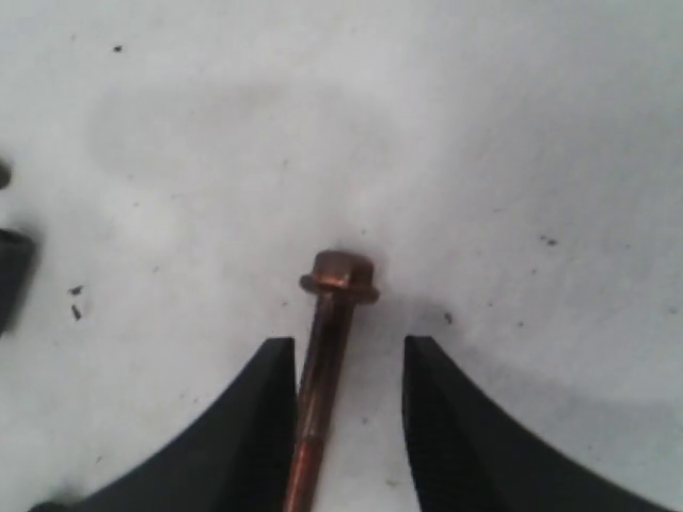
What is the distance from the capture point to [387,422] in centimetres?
13.8

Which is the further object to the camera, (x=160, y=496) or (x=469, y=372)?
(x=469, y=372)

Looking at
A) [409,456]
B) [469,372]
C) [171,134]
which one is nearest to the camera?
[409,456]

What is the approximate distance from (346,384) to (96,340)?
0.259ft

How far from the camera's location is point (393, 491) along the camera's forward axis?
0.138 m

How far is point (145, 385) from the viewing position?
15.7 centimetres

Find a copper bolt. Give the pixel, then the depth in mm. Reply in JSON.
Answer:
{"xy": [329, 364], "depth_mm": 131}

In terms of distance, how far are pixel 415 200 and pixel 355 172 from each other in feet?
0.059

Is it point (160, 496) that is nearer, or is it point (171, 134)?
point (160, 496)

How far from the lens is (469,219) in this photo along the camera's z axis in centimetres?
13.4

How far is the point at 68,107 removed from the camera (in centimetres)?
16.6

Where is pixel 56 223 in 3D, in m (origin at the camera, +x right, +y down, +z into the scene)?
(-0.090, -0.003, 0.166)

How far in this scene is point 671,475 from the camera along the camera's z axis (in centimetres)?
12.1

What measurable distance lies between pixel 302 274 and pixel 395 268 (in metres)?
0.026

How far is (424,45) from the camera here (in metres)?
0.137

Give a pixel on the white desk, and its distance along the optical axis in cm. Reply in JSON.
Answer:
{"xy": [480, 128], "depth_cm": 13.3}

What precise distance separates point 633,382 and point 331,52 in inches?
4.39

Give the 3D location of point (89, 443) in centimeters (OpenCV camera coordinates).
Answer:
(-7.7, 6.4, 16.2)

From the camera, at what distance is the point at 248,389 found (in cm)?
9.1
